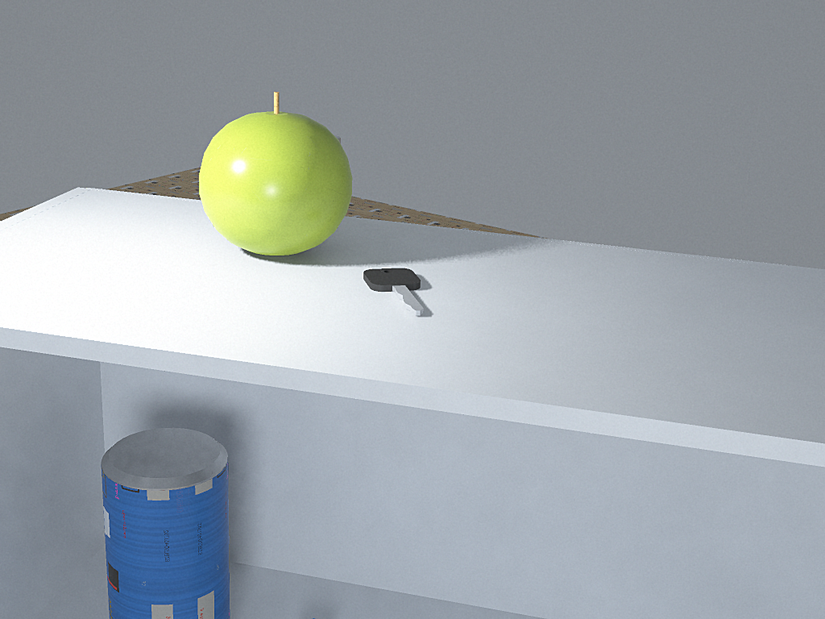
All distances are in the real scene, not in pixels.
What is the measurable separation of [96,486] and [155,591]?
0.144 m

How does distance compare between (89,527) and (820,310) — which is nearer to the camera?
(820,310)

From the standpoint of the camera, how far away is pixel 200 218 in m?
0.619

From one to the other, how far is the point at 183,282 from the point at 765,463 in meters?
0.329

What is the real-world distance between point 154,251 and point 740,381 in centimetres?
28.6

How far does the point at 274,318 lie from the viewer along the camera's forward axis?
48.1cm

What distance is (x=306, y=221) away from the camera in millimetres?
534

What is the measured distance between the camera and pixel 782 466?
61.9 centimetres

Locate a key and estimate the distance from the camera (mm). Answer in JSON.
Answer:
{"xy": [396, 284], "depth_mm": 520}

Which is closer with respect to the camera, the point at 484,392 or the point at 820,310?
the point at 484,392

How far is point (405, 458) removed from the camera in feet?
2.210

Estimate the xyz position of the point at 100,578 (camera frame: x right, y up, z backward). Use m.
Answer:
(-0.193, -0.166, -0.705)

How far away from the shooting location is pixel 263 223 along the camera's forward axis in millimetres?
530

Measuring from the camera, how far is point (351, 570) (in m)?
0.709

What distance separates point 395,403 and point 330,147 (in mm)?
164

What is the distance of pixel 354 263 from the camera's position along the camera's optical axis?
558 millimetres

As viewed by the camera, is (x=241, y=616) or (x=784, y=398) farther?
(x=241, y=616)

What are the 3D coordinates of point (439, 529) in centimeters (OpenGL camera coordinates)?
(1.6, -13.2, -68.4)
